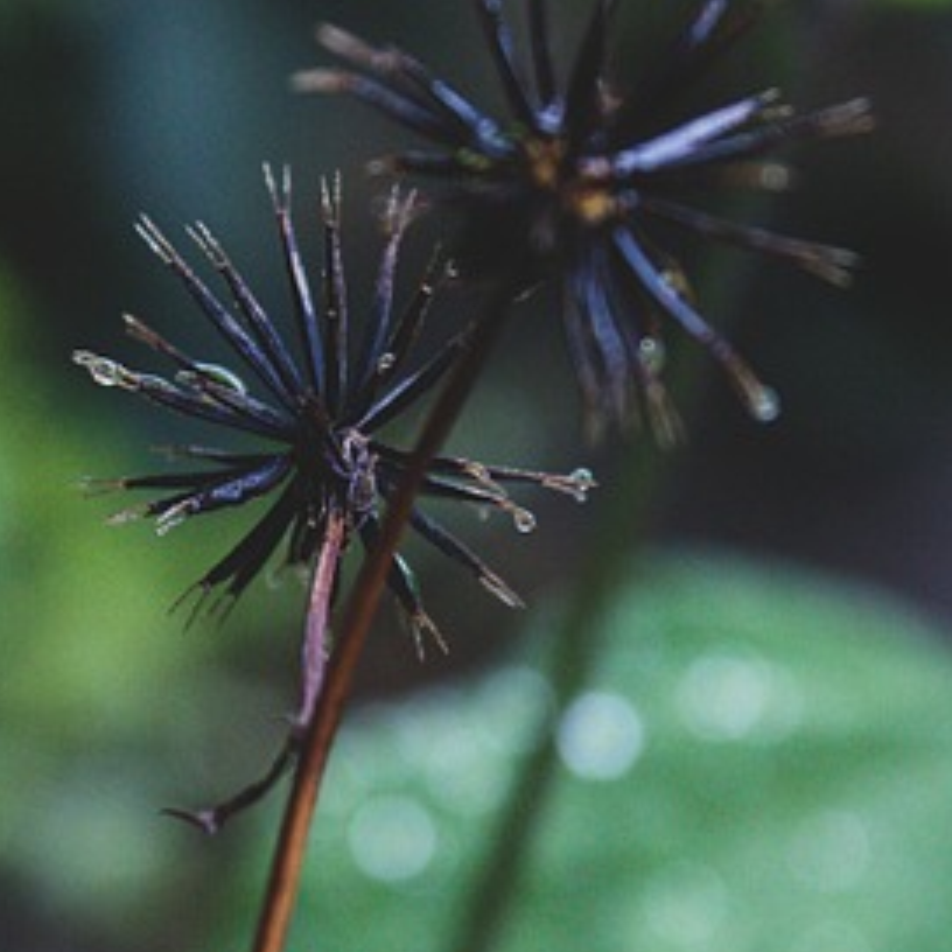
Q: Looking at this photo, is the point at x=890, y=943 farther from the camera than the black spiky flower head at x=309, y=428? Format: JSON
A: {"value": true}
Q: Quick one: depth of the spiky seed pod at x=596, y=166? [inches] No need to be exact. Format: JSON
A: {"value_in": 6}
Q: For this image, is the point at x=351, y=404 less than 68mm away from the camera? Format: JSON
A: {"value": false}
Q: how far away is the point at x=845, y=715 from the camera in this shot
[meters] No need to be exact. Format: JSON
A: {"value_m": 0.31}
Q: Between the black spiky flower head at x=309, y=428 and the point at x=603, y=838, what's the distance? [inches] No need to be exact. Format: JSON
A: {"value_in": 6}
